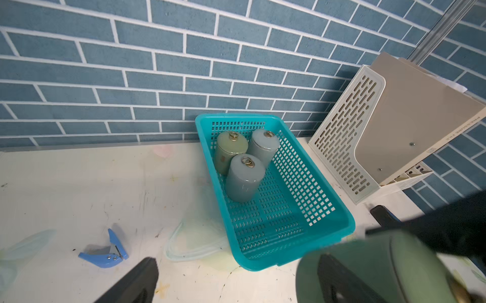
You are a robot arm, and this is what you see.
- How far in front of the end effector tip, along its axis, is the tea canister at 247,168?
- 26 centimeters along the approach axis.
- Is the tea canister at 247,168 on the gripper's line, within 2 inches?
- No.
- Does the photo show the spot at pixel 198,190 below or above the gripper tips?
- The spot at pixel 198,190 appears above the gripper tips in the photo.
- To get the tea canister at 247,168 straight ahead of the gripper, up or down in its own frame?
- The gripper should go down.
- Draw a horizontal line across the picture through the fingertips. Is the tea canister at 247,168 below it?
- No.
